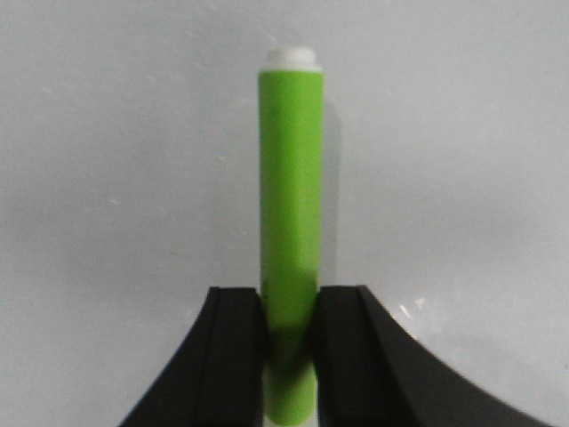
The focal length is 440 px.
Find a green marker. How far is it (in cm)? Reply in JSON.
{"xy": [291, 84], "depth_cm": 8.5}
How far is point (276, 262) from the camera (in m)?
0.098
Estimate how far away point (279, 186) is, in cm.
9.2
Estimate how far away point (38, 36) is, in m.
0.122
